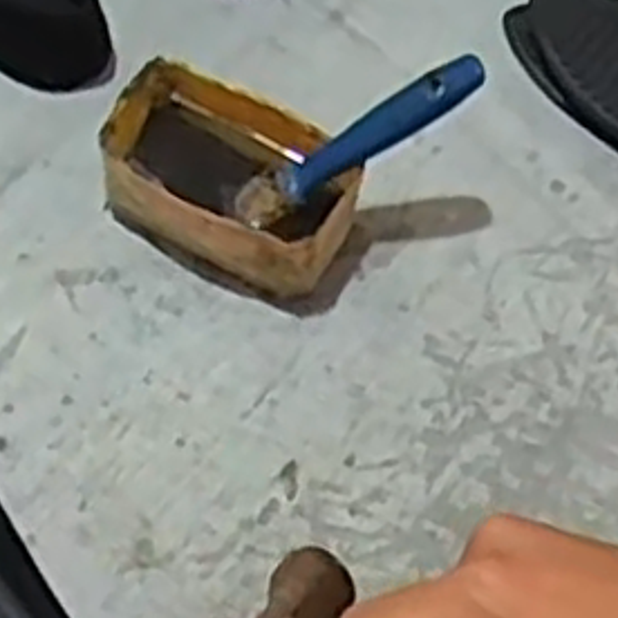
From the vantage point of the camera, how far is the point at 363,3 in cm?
77.9

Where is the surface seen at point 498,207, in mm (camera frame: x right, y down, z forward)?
(101, -55, 731)

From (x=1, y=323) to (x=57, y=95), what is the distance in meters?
0.134

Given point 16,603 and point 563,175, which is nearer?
point 16,603

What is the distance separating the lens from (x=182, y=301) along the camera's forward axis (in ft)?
2.294

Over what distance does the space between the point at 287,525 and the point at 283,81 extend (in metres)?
0.259

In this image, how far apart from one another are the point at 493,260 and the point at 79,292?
0.719ft

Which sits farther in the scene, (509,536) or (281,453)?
(281,453)

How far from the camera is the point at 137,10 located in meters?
0.766

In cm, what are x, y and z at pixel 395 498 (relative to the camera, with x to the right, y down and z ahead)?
(4.2, 9.4, 66.6)

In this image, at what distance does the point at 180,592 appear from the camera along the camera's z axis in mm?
637

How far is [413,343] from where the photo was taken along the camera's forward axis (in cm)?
69.8

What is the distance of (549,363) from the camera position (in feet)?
2.295

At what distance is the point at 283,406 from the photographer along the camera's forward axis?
2.227 feet

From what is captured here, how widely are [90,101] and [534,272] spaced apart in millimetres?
256

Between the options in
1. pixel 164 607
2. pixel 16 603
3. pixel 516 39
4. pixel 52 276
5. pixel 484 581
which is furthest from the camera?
pixel 516 39

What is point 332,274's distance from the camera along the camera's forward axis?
0.713 metres

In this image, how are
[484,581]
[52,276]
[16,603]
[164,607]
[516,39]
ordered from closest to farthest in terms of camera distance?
[484,581], [16,603], [164,607], [52,276], [516,39]

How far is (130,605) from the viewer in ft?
2.077

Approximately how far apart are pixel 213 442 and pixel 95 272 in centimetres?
11.3

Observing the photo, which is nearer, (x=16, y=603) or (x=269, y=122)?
(x=16, y=603)

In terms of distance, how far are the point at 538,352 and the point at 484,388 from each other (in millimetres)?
35

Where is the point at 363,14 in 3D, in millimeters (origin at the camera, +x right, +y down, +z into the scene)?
(31, -169, 776)
